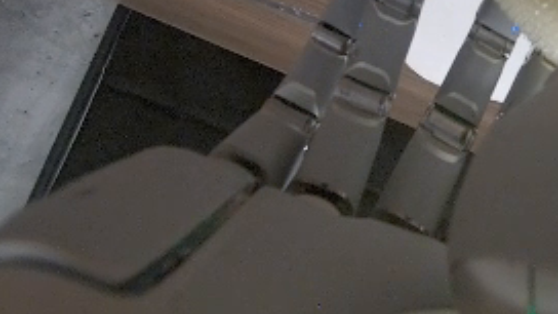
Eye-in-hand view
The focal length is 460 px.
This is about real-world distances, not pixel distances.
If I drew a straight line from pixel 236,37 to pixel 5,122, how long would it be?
58.1 cm
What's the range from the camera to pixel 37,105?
84.2 cm
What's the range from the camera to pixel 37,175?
88.9 cm
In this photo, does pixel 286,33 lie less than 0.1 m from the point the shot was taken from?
no
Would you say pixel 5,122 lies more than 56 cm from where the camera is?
yes
